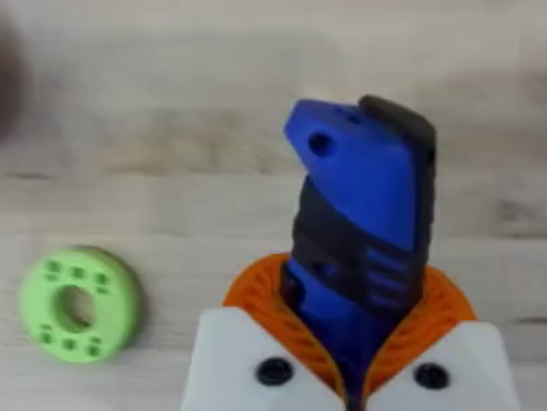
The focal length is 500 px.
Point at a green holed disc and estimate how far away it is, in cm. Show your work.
Position in the image: (79, 273)
Opposite edges: (21, 304), (139, 304)
Size in pixels = 139 - 21 = 118 px
True size: about 9.2 cm
Depth = focal length * true size / size in pixels = 500 * 9.2 / 118 = 39.0 cm
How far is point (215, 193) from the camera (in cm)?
37.9
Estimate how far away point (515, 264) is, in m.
0.365
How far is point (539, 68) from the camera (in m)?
0.343
